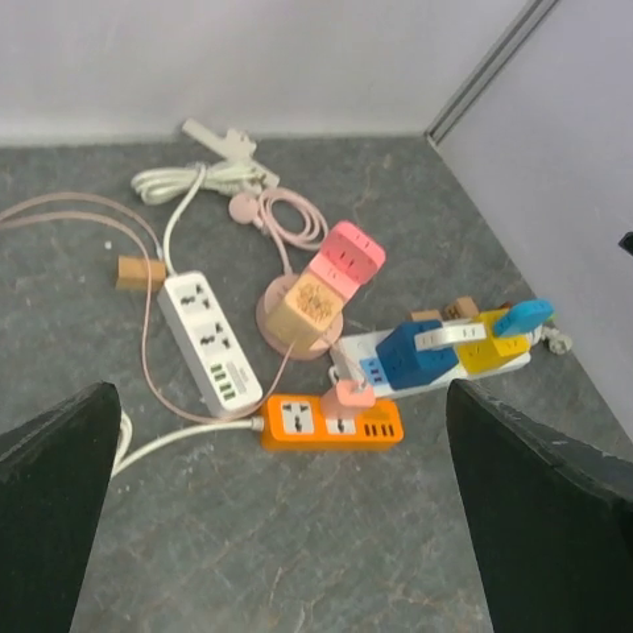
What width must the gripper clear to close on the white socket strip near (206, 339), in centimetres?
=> 5.6 centimetres
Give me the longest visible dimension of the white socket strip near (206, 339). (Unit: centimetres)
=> 16.0 centimetres
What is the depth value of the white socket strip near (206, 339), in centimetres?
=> 58.6 centimetres
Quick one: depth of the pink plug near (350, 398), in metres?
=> 0.569 metres
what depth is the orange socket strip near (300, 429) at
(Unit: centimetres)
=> 57.8 centimetres
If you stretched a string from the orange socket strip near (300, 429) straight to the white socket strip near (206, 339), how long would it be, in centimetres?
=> 13.2 centimetres
